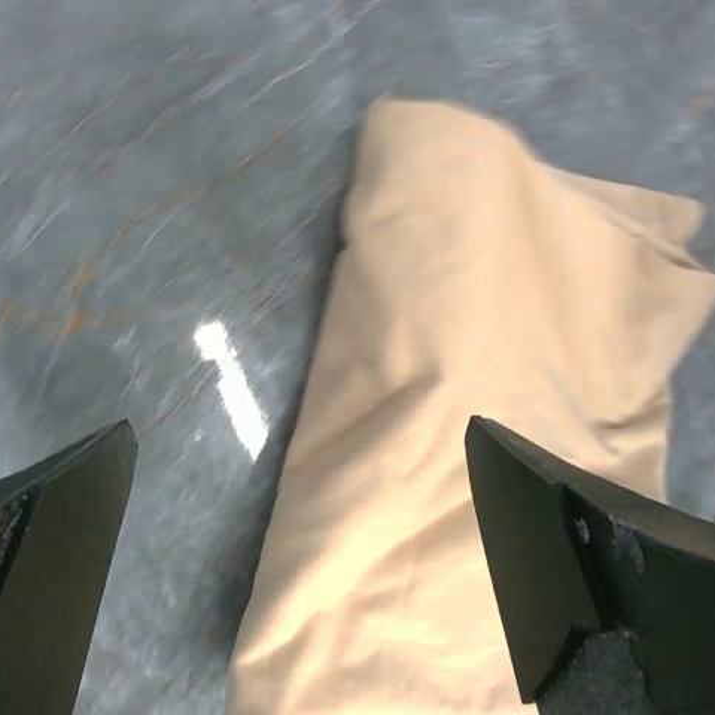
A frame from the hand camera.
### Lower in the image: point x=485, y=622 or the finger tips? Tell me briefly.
In the image, point x=485, y=622 appears lower than the finger tips.

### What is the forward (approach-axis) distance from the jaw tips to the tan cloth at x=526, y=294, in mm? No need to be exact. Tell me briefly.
Roughly 115 millimeters.

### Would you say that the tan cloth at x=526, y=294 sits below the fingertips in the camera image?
No.

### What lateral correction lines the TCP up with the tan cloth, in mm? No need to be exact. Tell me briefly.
Maybe 105 millimeters to the right.

